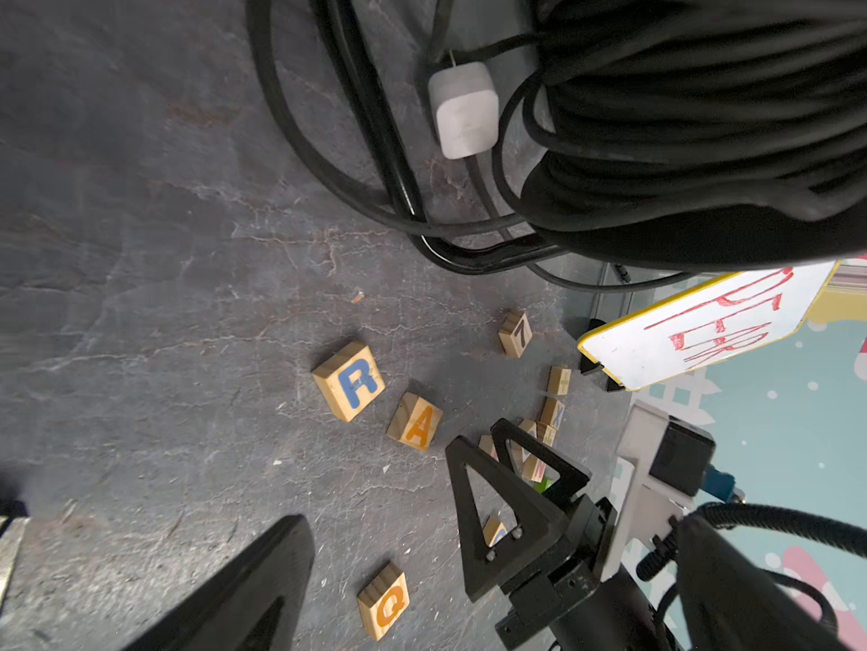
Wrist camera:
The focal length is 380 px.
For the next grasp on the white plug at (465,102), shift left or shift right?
left
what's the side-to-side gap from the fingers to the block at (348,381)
left: 7.6 centimeters
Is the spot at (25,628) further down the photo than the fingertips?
yes
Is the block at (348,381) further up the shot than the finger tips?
yes
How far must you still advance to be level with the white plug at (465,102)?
about 17.6 centimeters
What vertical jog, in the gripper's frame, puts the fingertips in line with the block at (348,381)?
down: 2.9 centimeters
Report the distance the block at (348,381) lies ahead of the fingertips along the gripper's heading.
about 10.7 centimeters
